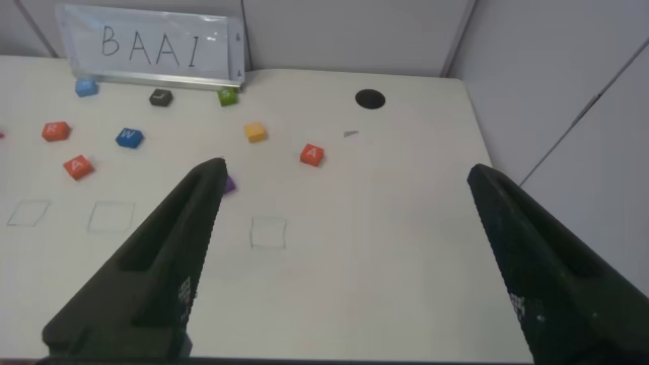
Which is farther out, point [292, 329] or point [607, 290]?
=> point [292, 329]
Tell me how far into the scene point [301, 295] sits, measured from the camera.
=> approximately 41.9 cm
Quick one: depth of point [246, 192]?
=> approximately 50.7 cm
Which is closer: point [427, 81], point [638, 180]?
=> point [638, 180]
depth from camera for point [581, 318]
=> approximately 7.2 cm
